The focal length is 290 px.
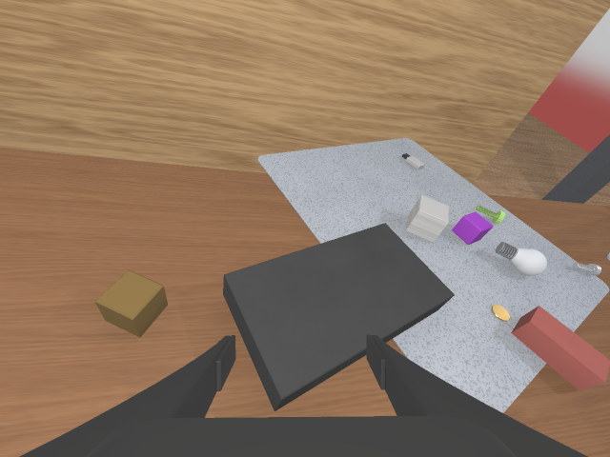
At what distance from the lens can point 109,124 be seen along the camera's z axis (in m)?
0.656

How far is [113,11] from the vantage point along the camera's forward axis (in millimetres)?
516

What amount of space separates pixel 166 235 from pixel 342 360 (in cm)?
19.9

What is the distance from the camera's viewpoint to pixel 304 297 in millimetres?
227

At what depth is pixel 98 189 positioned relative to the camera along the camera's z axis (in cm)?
30.1

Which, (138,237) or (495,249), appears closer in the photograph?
(138,237)

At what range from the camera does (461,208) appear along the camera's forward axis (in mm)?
432

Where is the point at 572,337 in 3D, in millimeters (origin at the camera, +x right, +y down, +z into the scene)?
(251, 102, 269)

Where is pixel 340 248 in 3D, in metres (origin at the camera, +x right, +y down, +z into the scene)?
(0.034, 0.019, 0.274)

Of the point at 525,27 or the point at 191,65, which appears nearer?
the point at 191,65

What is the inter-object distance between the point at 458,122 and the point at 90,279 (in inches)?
34.81

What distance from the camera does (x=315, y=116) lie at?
2.349ft

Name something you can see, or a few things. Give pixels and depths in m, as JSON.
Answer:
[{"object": "box", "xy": [328, 307], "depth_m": 0.226}, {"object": "coin", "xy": [500, 312], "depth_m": 0.301}, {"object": "cube", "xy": [472, 228], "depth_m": 0.362}, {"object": "bulb", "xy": [523, 259], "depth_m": 0.341}, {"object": "bolt", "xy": [495, 216], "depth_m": 0.419}, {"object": "block", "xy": [132, 303], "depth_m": 0.197}]

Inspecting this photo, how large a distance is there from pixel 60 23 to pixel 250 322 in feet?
2.203

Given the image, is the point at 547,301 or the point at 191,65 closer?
the point at 547,301

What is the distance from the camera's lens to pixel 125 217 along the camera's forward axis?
0.284 metres

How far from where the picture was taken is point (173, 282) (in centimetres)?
24.7

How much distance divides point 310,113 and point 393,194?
391mm
